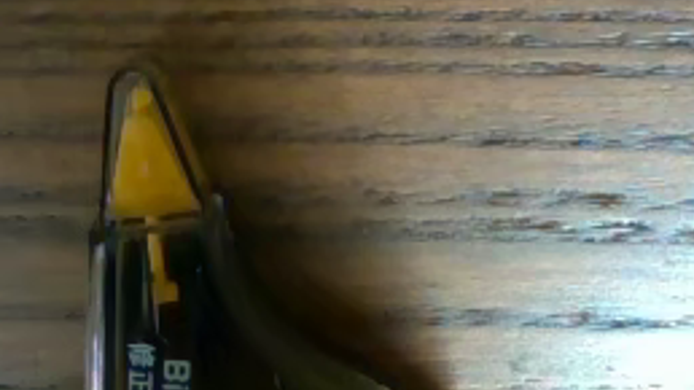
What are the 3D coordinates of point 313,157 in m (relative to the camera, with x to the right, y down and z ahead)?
(-0.004, -0.004, 0.089)

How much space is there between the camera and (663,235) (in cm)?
9.5

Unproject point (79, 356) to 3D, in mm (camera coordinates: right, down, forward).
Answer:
(-30, 18, 95)

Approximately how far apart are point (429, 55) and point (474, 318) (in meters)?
0.03

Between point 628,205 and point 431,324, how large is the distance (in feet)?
0.08

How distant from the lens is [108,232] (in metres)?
0.08

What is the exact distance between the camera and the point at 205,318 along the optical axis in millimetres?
83

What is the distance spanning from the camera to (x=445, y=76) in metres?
0.09

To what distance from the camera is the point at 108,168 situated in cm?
8.2

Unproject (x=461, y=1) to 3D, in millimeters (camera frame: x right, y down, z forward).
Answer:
(11, -19, 85)

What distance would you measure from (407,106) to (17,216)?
42 mm

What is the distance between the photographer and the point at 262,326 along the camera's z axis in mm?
84

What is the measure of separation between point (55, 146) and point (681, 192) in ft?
0.21

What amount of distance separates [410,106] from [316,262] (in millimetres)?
19

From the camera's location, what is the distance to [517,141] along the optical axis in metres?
0.09

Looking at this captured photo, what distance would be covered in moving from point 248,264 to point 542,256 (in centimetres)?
3.1

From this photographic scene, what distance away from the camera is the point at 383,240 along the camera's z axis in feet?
0.30

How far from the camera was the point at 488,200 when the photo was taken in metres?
0.09
